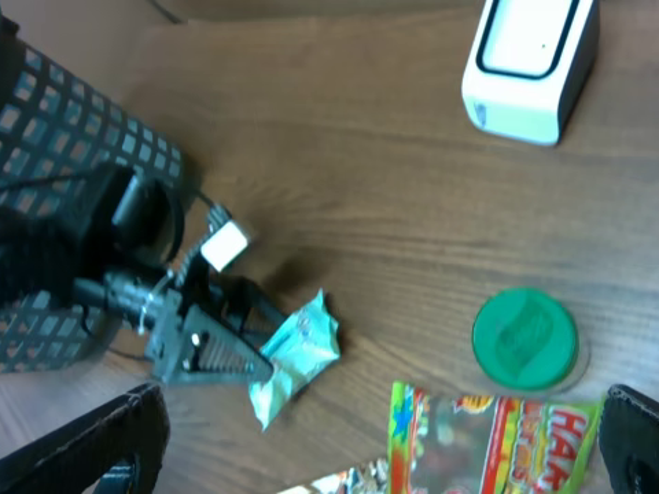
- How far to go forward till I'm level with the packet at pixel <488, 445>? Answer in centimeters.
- 15.1 centimetres
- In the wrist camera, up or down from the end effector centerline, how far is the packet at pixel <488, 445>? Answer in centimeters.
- down: 18.3 centimetres
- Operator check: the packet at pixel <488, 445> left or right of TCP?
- right
